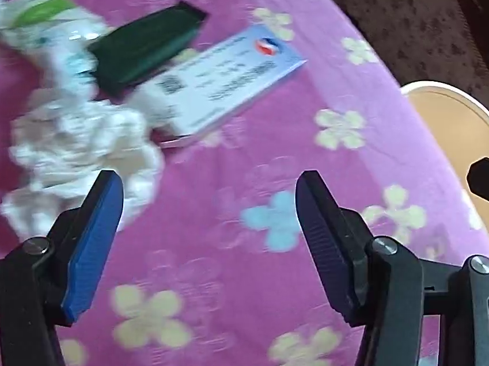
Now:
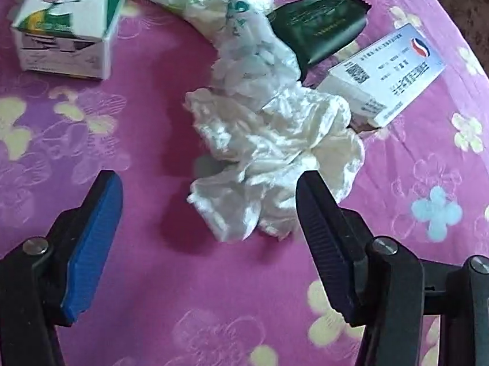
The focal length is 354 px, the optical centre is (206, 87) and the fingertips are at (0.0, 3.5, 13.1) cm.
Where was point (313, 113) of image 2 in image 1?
[94, 128]
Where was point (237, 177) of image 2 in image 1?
[33, 188]
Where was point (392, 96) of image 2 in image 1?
[207, 103]
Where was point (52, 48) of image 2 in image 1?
out of view
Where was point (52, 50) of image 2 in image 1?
out of view
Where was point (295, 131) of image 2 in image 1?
[78, 145]
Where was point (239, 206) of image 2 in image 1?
[35, 212]
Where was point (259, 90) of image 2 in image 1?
[54, 113]
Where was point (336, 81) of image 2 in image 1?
[142, 95]
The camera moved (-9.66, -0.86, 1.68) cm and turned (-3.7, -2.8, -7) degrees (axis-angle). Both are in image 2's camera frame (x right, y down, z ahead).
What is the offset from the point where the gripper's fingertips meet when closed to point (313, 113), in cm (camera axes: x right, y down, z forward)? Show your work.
In image 1: (94, 128)
Lens distortion: small
Corrected for the turn = (94, 128) rotated by (3.7, 2.8, 7) degrees = (110, 92)
Shift in x = 110 - 313 = -203 px
Pixels from centre = 110 - 206 = -96 px
Depth = (focal length * move right - pixels from centre * move ahead) / shift = (354 * (-9.66) - (-96) * 1.68) / (-203) = (-3419.64 - (-161.28)) / (-203) = -3258.36 / (-203) = 16.1 cm
Right of the camera = (x - centre x) * depth / focal length = (313 - 206) * 16.1 / 354 = 4.9 cm
Down from the camera = (y - centre y) * depth / focal length = (113 - 87) * 16.1 / 354 = 1.2 cm
Offset = (right, down, depth) - fingertips = (4.9, 1.2, 16.1) - (0.0, 3.5, 13.1) = (4.9, -2.3, 3.0) cm
Between the fingers? no
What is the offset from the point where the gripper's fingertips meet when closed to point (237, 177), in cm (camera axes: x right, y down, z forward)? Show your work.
In image 1: (33, 188)
Lens distortion: too large to triangulate
Depth by eye ≈ 14.4 cm
Right of the camera = (x - centre x) * depth / focal length = (237 - 206) * 14.4 / 354 = 1.3 cm
Down from the camera = (y - centre y) * depth / focal length = (177 - 87) * 14.4 / 354 = 3.7 cm
Offset = (right, down, depth) - fingertips = (1.3, 3.7, 14.4) - (0.0, 3.5, 13.1) = (1.3, 0.2, 1.3) cm
Between the fingers? maybe
